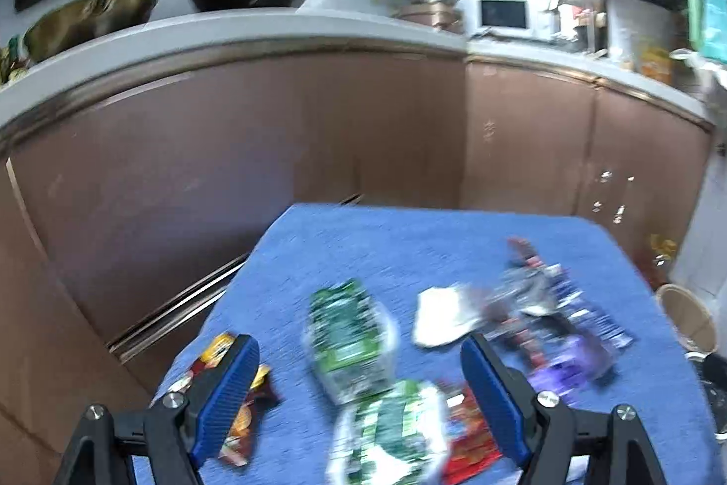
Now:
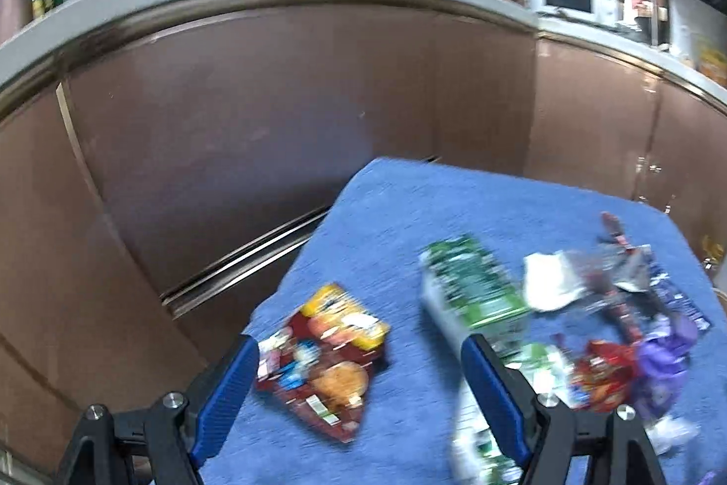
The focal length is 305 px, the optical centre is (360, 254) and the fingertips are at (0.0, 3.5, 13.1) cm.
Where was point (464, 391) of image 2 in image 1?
[340, 425]
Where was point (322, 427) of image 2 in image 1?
[223, 453]
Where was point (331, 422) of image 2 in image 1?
[230, 449]
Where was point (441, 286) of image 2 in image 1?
[313, 333]
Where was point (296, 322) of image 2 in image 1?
[196, 367]
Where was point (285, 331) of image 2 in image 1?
[189, 373]
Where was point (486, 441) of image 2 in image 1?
[355, 470]
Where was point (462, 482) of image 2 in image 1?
out of view
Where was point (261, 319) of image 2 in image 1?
[180, 363]
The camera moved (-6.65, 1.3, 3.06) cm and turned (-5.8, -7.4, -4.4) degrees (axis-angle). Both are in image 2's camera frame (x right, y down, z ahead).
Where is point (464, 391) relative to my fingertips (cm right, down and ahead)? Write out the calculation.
Match in image 1: (340, 425)
Lens distortion: too large to triangulate
Estimated depth ≈ 17.9 cm
Right of the camera ≈ 6.9 cm
Down from the camera ≈ 9.1 cm
Offset = (right, down, depth) − fingertips = (6.9, 9.1, 17.9) − (0.0, 3.5, 13.1) = (6.9, 5.6, 4.8) cm
Between the fingers? no
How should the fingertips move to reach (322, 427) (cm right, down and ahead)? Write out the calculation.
Match in image 1: (223, 453)
Lens distortion: too large to triangulate
Estimated depth ≈ 16.8 cm
Right of the camera ≈ -2.4 cm
Down from the camera ≈ 10.8 cm
Offset = (right, down, depth) − fingertips = (-2.4, 10.8, 16.8) − (0.0, 3.5, 13.1) = (-2.4, 7.3, 3.7) cm
Between the fingers? no
